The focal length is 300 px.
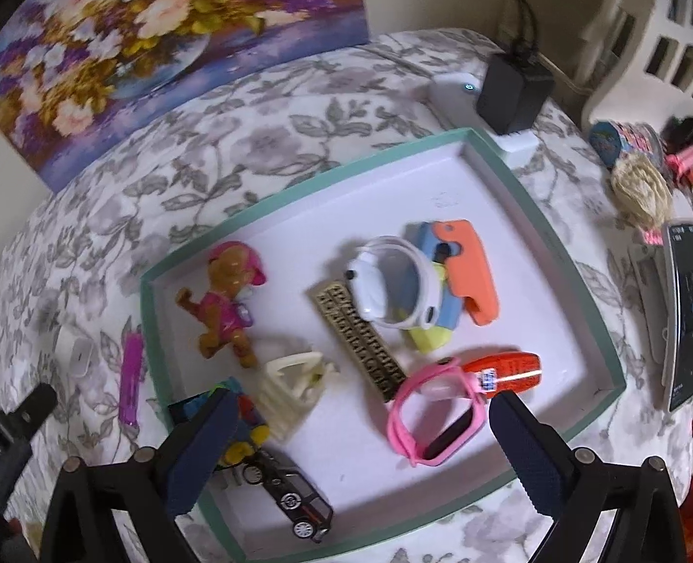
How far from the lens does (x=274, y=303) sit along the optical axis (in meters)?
0.21

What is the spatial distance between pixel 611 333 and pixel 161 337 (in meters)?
0.35

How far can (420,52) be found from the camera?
30.3 cm

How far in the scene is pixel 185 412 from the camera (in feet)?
0.52

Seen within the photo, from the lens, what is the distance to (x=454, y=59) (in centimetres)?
29.4

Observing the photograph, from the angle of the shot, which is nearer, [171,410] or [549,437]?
[549,437]

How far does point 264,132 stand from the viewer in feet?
0.90

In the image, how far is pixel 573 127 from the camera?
240 mm

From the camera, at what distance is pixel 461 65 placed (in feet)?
0.94

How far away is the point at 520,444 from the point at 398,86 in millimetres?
327

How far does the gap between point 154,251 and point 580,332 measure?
0.37 m

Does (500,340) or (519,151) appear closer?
(500,340)

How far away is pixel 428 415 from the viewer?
0.561 feet

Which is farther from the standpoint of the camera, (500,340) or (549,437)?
(500,340)

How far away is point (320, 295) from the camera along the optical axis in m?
0.19

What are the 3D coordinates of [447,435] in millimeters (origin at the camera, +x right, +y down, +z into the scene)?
(57, 88, 150)

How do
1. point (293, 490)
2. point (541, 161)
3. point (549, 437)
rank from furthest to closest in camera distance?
1. point (541, 161)
2. point (293, 490)
3. point (549, 437)

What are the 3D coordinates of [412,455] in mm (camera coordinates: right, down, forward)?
(36, 98, 148)

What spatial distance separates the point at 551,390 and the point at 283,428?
0.18 metres

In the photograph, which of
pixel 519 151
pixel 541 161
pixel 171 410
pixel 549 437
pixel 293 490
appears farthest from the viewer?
pixel 541 161

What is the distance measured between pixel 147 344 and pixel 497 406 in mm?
220

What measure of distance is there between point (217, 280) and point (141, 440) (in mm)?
165

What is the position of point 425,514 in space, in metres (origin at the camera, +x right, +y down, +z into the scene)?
(0.046, 0.138, 0.136)
